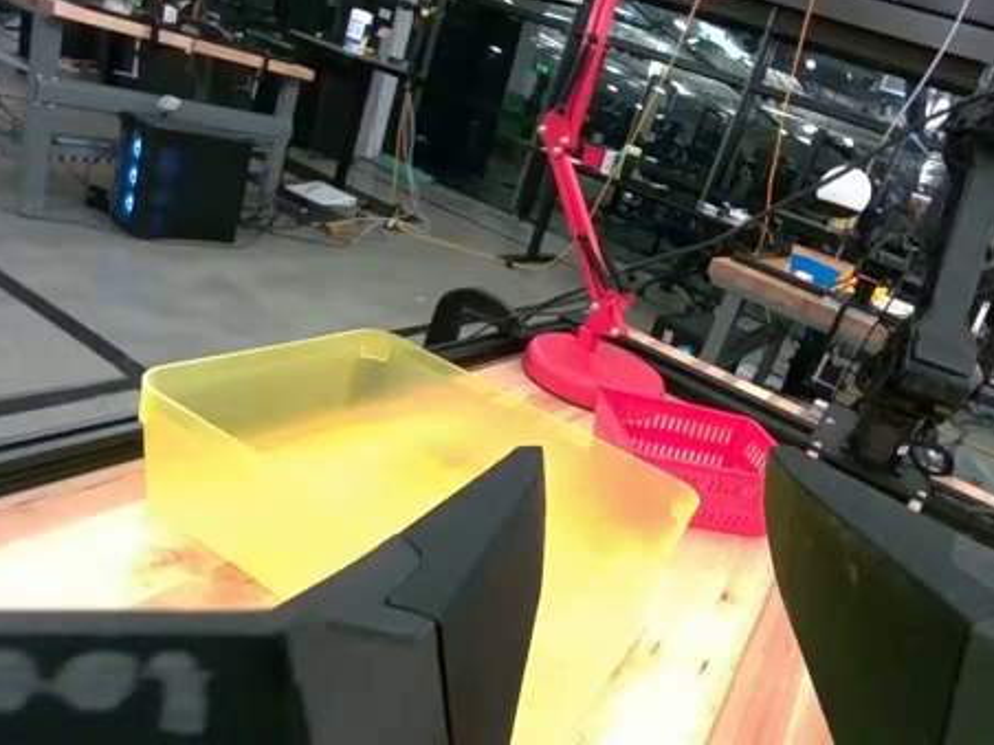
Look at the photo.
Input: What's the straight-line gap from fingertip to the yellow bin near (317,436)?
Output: 38.7 centimeters
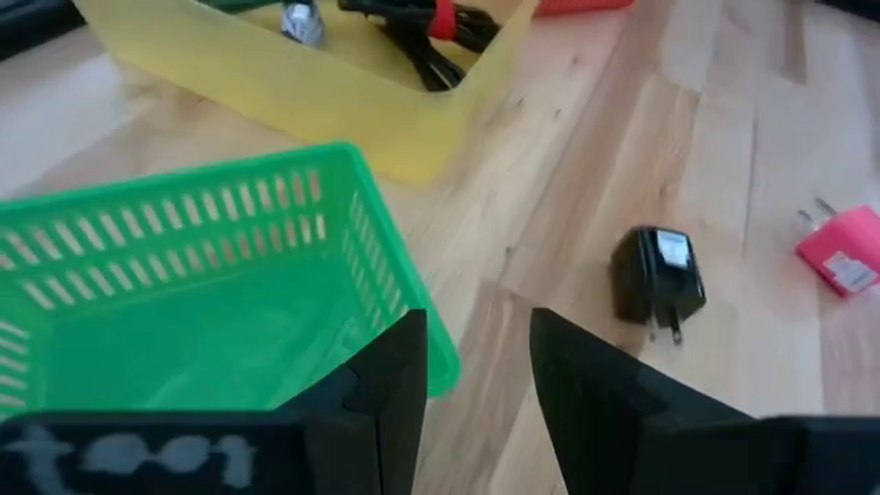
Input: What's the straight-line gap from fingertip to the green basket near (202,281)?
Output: 14.9 centimeters
